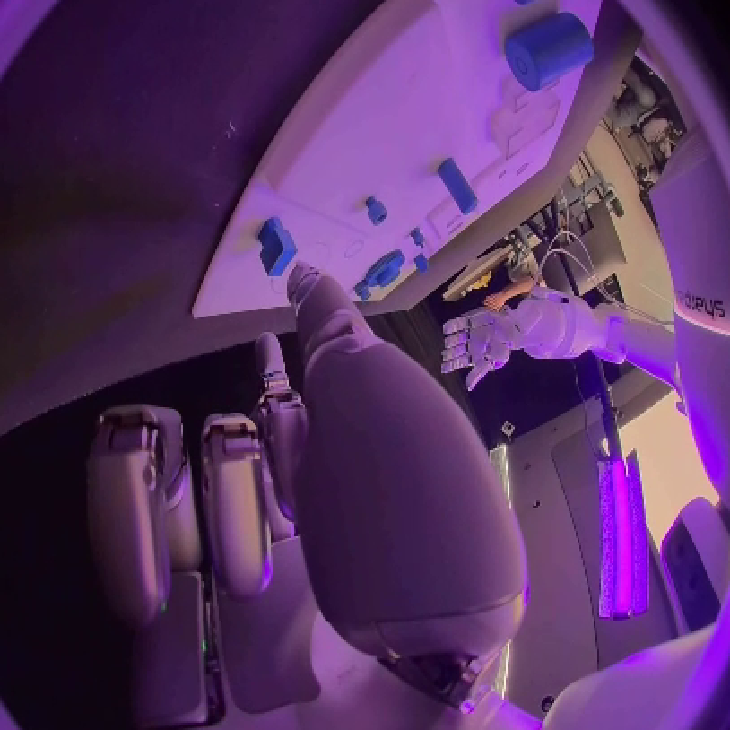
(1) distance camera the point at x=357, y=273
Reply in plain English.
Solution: Close to 12.0 inches.
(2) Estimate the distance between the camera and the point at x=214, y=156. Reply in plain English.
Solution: Approximately 3.3 inches.
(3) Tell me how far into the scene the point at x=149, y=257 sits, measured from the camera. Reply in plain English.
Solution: Its depth is about 3.8 inches.
